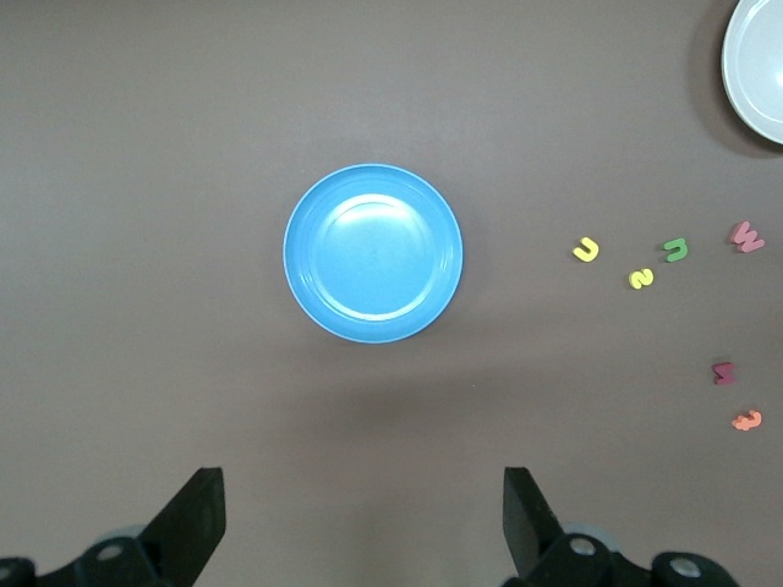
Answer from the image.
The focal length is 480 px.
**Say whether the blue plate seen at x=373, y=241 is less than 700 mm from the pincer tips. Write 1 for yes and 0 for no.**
1

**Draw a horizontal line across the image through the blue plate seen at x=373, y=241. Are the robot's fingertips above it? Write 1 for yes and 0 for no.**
0

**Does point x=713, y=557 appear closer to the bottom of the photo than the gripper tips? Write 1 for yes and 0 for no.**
1

